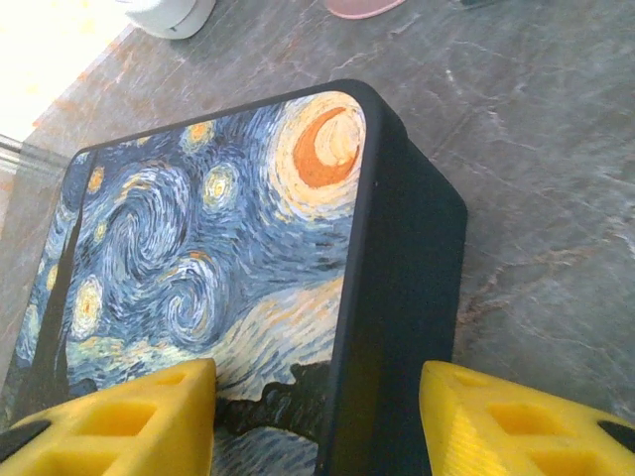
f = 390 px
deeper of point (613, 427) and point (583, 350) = point (583, 350)
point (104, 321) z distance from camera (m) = 0.128
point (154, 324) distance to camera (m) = 0.111
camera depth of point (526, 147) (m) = 0.136
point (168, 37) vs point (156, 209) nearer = point (156, 209)
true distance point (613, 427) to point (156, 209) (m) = 0.126
